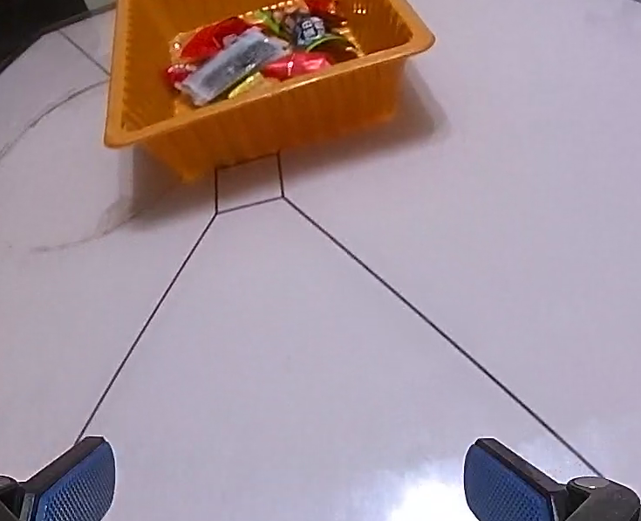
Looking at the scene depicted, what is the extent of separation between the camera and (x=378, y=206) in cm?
40.0

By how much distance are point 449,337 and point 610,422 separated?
3.73 inches

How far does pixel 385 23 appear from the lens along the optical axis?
448 mm

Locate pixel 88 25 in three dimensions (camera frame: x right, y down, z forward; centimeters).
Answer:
(-26.2, -27.2, 68.1)

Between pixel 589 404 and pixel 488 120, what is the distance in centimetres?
21.7

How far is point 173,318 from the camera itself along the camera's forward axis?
378 millimetres

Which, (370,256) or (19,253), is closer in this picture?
(370,256)

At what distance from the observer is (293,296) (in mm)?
370

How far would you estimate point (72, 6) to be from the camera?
265.6 centimetres

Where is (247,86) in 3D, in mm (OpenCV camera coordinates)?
(-56, -135, 493)

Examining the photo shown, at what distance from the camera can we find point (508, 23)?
1.665 ft

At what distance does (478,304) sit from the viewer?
0.341 metres

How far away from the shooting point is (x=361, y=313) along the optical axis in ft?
1.154

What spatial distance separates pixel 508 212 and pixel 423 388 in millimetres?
125

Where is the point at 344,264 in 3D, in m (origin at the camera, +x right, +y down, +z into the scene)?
(0.014, 0.002, 0.376)

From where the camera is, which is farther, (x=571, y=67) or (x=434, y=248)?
(x=571, y=67)

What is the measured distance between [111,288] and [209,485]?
15.9 cm

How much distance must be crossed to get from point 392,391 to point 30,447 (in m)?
0.208

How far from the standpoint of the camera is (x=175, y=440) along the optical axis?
32.5cm

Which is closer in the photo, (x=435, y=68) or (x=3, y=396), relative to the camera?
(x=3, y=396)

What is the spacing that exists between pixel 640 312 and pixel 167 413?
0.846 ft

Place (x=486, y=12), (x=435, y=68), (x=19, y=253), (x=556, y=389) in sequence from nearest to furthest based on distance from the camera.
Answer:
(x=556, y=389) < (x=19, y=253) < (x=435, y=68) < (x=486, y=12)

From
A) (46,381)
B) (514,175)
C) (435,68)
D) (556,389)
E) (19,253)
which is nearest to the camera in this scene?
(556,389)
